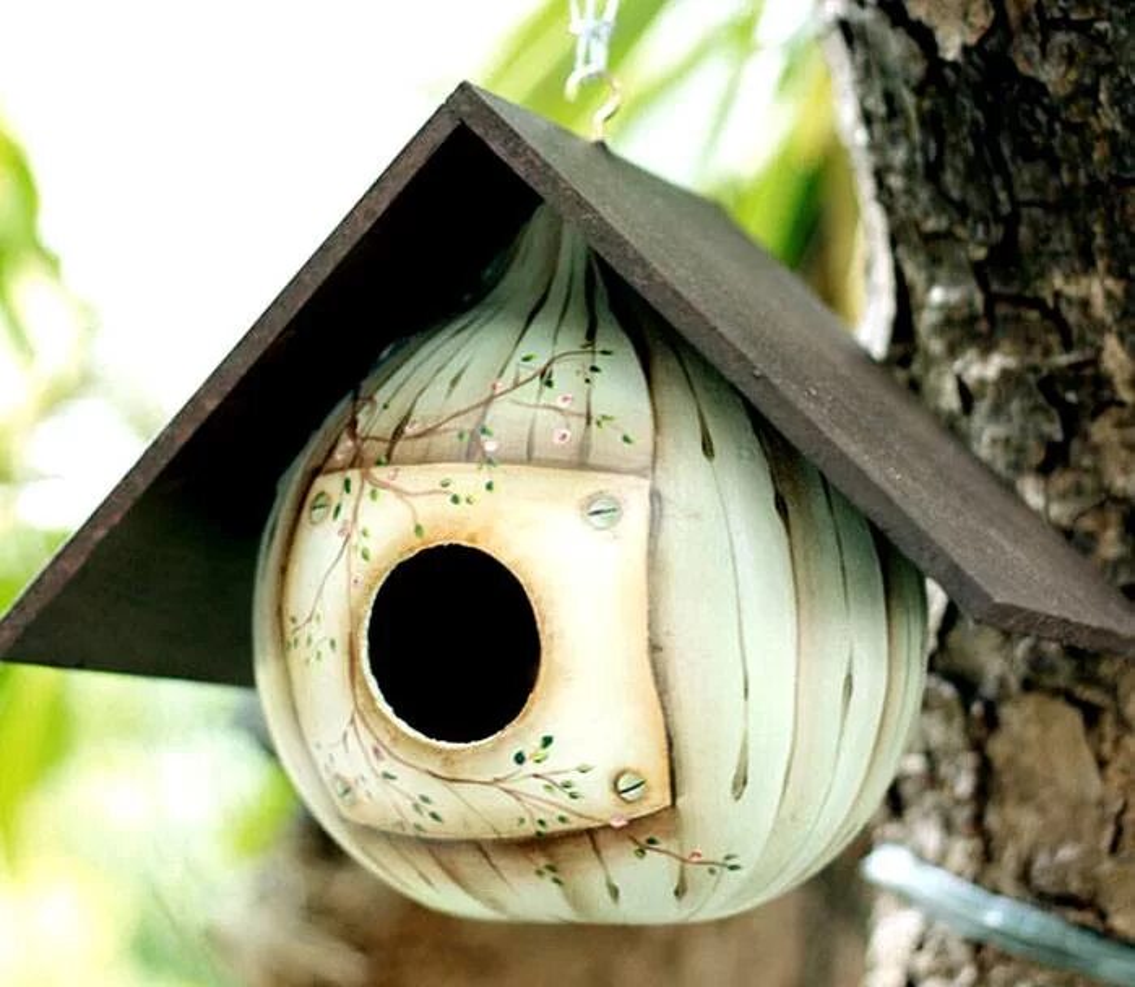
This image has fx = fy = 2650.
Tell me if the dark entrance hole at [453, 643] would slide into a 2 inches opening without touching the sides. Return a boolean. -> true
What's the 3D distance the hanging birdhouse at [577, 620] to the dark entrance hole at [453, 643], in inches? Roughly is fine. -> 4 inches
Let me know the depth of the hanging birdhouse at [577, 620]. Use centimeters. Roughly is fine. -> 49 centimeters
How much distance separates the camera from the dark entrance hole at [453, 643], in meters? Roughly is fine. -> 0.57 meters
